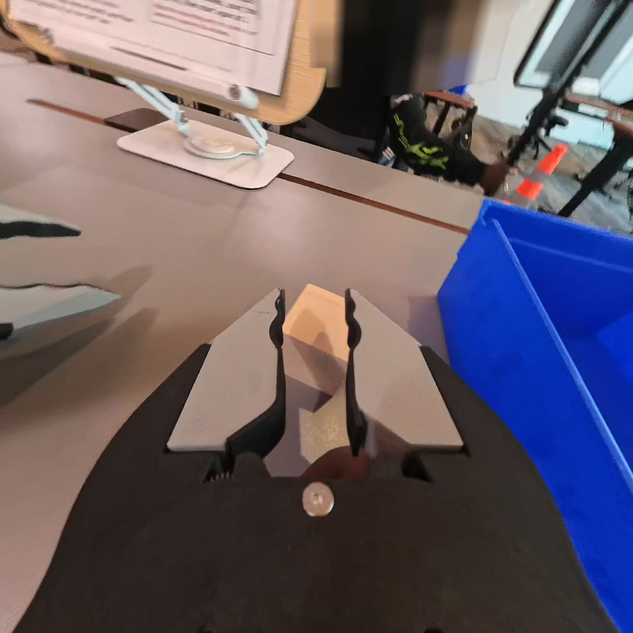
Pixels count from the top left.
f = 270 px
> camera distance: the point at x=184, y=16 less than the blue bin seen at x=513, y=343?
no
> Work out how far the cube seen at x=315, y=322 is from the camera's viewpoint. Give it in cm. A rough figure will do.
approx. 17 centimeters
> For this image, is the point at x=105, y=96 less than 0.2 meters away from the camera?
no
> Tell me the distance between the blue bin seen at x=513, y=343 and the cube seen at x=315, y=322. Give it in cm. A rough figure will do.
approx. 12 centimeters
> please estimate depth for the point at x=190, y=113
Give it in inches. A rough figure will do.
approx. 20 inches
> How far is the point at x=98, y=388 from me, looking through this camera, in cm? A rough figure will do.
approx. 17 centimeters
